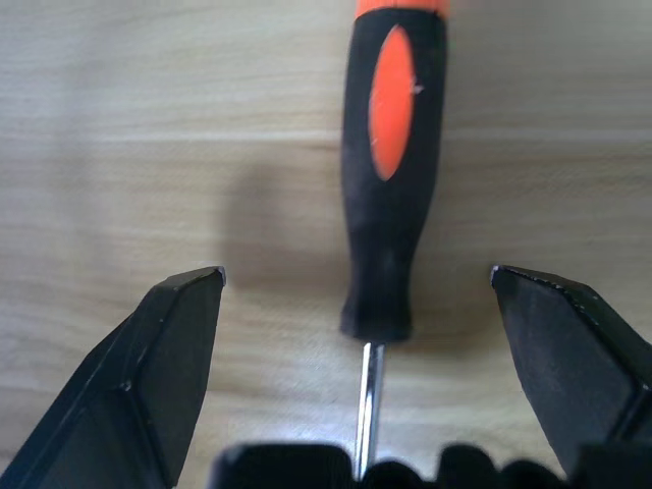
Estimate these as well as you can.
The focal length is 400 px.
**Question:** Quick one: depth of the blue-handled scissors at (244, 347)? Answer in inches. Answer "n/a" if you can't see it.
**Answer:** n/a

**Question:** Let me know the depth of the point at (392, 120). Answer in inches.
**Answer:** 3.6

